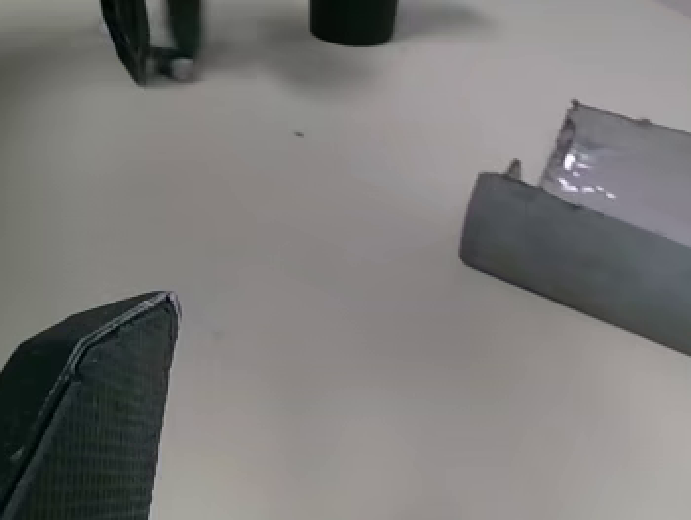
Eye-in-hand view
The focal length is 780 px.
Q1. camera to the surface at <170, 107> distance pls
Report lengths in cm. Just the number.
A1. 41.3

Q2. camera to the surface at <472, 236> distance pls
Report lengths in cm. Just the number.
A2. 29.7

Q3. camera to the surface at <630, 121> distance pls
Report lengths in cm. Just the number.
A3. 34.6

Q4. camera to the surface at <443, 277> distance pls
Report lengths in cm. Just the number.
A4. 29.9

Q5. camera to the surface at <537, 281> distance pls
Report lengths in cm. Just the number.
A5. 28.9

